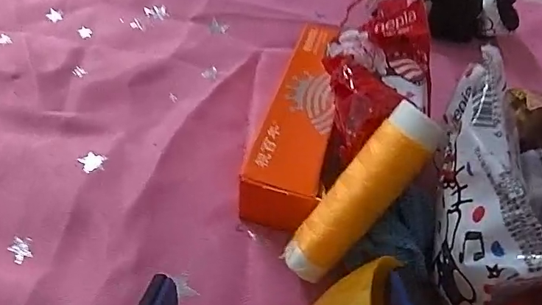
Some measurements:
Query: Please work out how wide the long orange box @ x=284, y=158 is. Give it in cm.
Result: 2.2 cm.
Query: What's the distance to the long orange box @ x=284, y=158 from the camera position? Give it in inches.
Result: 5.7 in.
